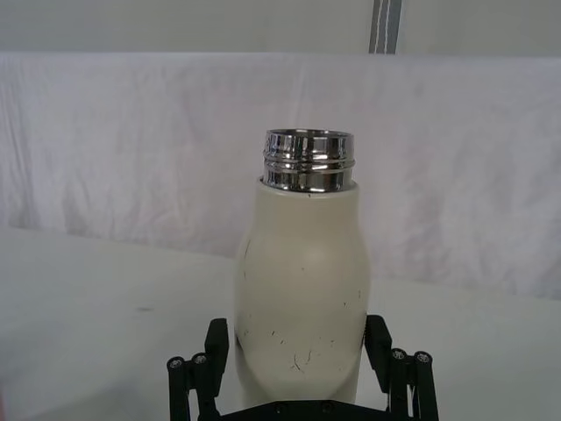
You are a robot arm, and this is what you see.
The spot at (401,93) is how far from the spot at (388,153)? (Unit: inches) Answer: Around 3.4 inches.
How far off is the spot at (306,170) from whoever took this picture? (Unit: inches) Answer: It's roughly 5.5 inches from the lens.
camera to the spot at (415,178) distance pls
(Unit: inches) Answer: The spot at (415,178) sits about 20.4 inches away.
